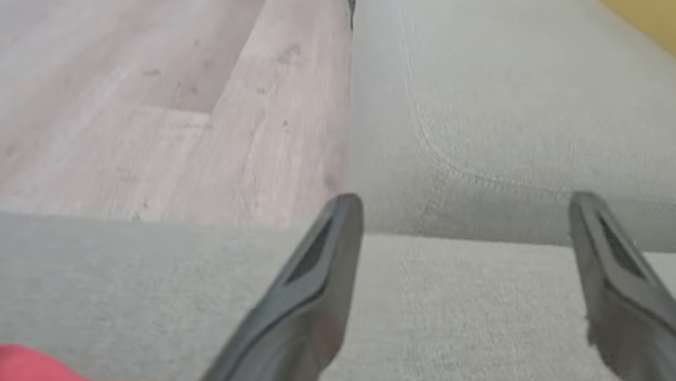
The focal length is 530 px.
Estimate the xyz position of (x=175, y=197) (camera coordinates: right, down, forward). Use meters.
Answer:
(-0.246, 0.010, 0.906)

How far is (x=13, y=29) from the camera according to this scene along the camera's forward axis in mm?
1292

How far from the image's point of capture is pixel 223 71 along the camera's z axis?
50.55 inches

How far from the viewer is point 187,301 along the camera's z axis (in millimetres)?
252

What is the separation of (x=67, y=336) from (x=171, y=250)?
0.060 metres

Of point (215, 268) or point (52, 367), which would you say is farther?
point (215, 268)

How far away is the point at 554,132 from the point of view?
498mm

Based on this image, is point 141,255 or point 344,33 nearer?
point 141,255

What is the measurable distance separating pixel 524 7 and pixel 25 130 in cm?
85.3

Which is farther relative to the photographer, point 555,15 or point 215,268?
point 555,15

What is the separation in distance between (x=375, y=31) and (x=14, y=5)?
3.273 feet

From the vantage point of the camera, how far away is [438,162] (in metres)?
0.480

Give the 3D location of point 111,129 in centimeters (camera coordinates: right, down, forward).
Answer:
(-38.7, -10.9, 103.4)

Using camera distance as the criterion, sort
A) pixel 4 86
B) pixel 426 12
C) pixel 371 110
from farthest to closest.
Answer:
pixel 4 86
pixel 426 12
pixel 371 110

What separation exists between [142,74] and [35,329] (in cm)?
106.6

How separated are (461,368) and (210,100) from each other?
40.09 inches

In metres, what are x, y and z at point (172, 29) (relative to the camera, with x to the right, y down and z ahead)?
(-0.403, -0.403, 1.427)

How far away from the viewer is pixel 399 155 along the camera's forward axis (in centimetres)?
52.4

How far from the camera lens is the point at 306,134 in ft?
3.643

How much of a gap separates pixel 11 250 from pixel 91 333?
65 mm

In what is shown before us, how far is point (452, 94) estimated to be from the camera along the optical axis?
551mm

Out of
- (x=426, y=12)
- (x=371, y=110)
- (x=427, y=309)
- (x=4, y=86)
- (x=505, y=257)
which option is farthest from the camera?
(x=4, y=86)

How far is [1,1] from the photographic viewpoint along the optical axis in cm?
139.8
